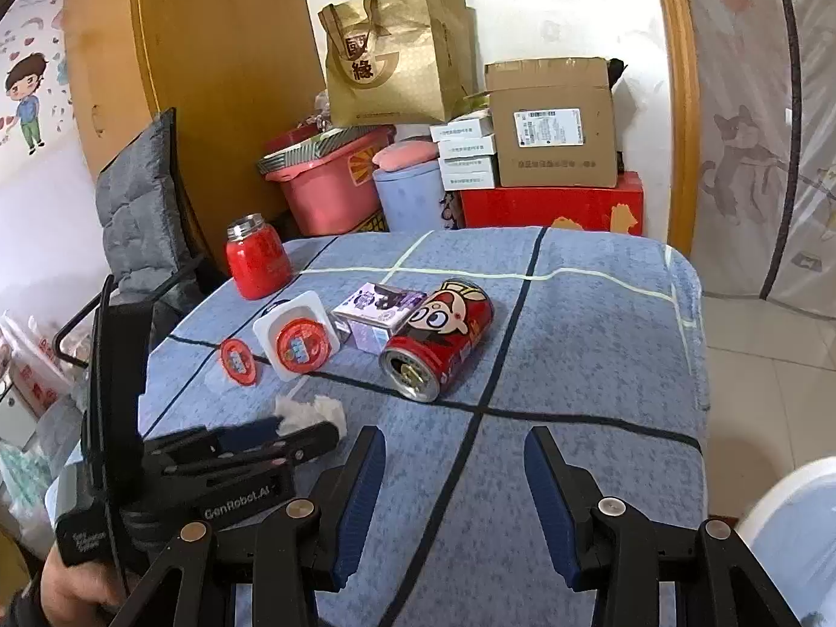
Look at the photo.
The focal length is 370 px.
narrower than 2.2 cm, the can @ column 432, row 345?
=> No
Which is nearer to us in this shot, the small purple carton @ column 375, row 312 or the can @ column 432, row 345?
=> The can
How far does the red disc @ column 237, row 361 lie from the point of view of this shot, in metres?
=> 0.295 m
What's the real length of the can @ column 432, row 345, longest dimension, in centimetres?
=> 9.5 cm
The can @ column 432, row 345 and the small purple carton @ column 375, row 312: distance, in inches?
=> 3.1 in
